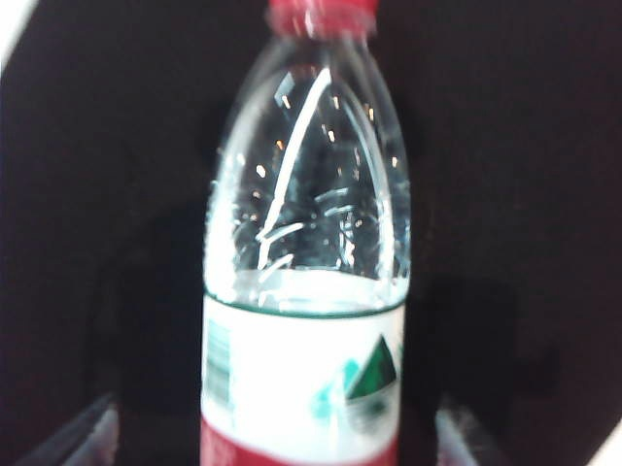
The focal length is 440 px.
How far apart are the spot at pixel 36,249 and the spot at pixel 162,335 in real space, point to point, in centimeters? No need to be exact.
6 cm

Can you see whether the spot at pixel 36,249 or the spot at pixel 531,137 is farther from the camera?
the spot at pixel 36,249

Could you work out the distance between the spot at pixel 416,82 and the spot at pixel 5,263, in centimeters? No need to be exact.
18 cm

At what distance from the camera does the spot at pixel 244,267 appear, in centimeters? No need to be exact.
12 cm

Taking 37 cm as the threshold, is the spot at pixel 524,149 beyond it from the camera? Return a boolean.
false

